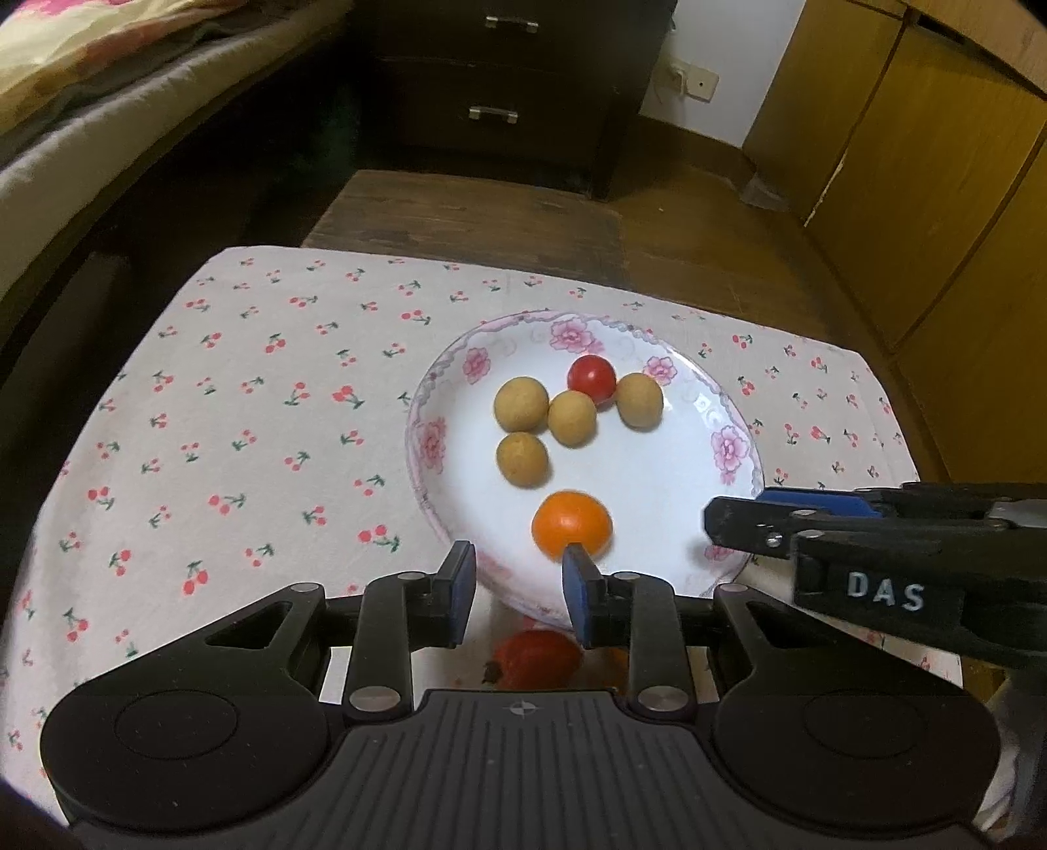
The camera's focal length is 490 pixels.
In this photo, the way the orange fruit near (573,522) must go, left or right, to reach the cherry-print cloth near (262,425) is left.
If the cherry-print cloth near (262,425) were picked up and set down at the red fruit near (537,661), it would have traveled across the image to the right.
Measured along the camera's axes, the move that sends the flowered plate near (419,452) to where the cherry-print cloth near (262,425) is comes to 0.095 m to the left, 0.013 m up and 0.023 m forward.
Relative to the flowered plate near (419,452), the red cherry tomato near (591,378) is, in the camera's directions, 0.084 m to the right, 0.039 m up and 0.049 m forward.
The way the red cherry tomato near (591,378) must go, vertically in the frame, to land at the orange fruit near (573,522) is down.
the depth move for the red fruit near (537,661) to reach the red cherry tomato near (591,378), relative to the camera, is farther
